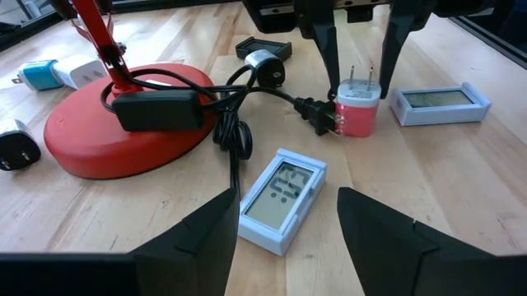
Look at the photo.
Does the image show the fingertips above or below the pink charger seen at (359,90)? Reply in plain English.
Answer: In the image, the fingertips are below the pink charger seen at (359,90).
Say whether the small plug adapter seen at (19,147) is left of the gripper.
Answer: yes
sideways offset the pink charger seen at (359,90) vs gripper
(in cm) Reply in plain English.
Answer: Laterally, the pink charger seen at (359,90) lies away from the gripper tips by 5.7 cm right.
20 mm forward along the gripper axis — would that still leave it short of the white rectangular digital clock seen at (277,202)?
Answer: yes
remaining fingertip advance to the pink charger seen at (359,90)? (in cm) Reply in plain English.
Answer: Projected onto the approach axis, the distance from the fingertips to the pink charger seen at (359,90) comes to 9.9 cm.
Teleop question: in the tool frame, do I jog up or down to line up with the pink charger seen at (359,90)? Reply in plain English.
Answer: To aim directly at the pink charger seen at (359,90), the end effector must shift, in its own frame, up.
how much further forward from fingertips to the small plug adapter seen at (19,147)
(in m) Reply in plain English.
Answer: Along where the gripper points, the separation between its tips and the small plug adapter seen at (19,147) is 0.102 m.
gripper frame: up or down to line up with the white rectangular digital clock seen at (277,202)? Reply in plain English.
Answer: To aim directly at the white rectangular digital clock seen at (277,202), the end effector must shift, in its own frame, down.
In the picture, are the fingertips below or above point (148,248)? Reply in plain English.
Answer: The fingertips appear above point (148,248) in the picture.
